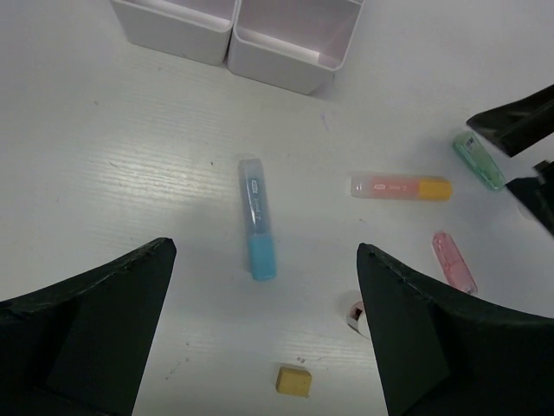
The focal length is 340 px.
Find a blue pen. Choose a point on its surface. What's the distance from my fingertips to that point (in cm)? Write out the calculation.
Where the fingertips would meet: at (263, 249), depth ≈ 14.9 cm
Blue pen: at (251, 169), depth ≈ 32.8 cm
Ahead = object depth - fingertip depth = 32.8 - 14.9 = 17.9 cm
Right of the fingertips ≈ -1.8 cm
Down from the fingertips ≈ -5.7 cm
Total distance = √(ahead² + right² + down²) = √(17.9² + (-1.8)² + (-5.7)²) = 18.9 cm
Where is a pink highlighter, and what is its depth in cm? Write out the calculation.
Position in the image: (456, 272)
Edges: (443, 270), (463, 260)
Size in pixels = √((463 - 443)² + (270 - 260)²) = 22 px
Physical size ≈ 2.7 cm
Distance = focal length · physical size / size in pixels = 340 · 2.7 / 22 = 41.7 cm
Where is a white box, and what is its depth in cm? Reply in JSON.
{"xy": [191, 29], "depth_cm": 26.7}
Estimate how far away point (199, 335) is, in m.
0.33
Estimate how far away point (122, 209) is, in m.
0.31
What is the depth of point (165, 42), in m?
0.29
